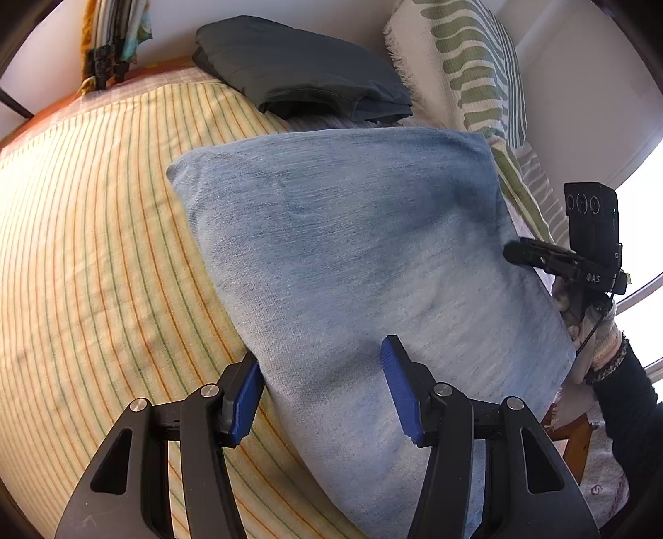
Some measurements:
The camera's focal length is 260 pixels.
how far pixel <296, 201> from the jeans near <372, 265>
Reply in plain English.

Straight-line distance, pixel <296, 201> to the jeans near <372, 265>: 5.4 cm.

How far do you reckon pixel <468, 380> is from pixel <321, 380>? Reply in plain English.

The real-world distance between pixel <468, 380> and pixel <321, 380> is approximately 9.8 cm.

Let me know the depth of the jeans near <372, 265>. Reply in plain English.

The camera sees the jeans near <372, 265> at a depth of 14.1 cm.

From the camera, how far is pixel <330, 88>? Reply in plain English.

The photo places pixel <330, 88> at a depth of 19.8 cm.

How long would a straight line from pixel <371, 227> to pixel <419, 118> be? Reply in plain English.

The vector from pixel <371, 227> to pixel <419, 118> has a length of 39.6 cm.

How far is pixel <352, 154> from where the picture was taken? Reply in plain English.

Along the camera's viewing axis, pixel <352, 154> is 14.7 cm out.

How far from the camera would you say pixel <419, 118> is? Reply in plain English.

The estimated depth of pixel <419, 118> from the camera is 40.0 cm.

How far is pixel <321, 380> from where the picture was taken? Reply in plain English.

The z-distance from the camera to pixel <321, 380> is 11.0 cm.

